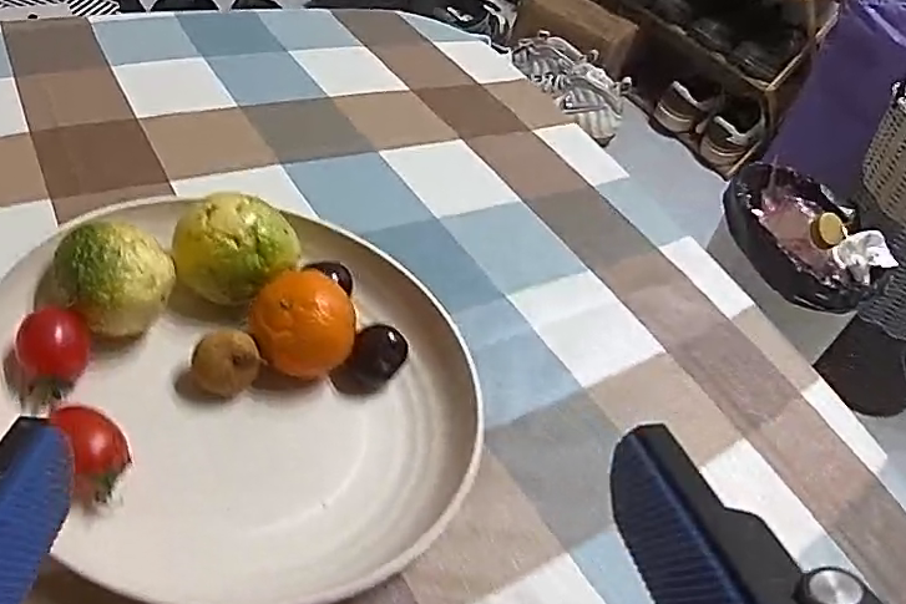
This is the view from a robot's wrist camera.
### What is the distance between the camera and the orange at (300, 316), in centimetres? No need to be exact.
29 centimetres

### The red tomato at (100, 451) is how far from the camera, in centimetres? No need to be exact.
24 centimetres

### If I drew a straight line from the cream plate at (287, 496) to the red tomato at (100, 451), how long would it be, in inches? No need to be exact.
3 inches

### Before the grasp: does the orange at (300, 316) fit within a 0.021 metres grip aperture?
no

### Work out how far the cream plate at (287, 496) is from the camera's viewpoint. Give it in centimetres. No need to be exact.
27 centimetres

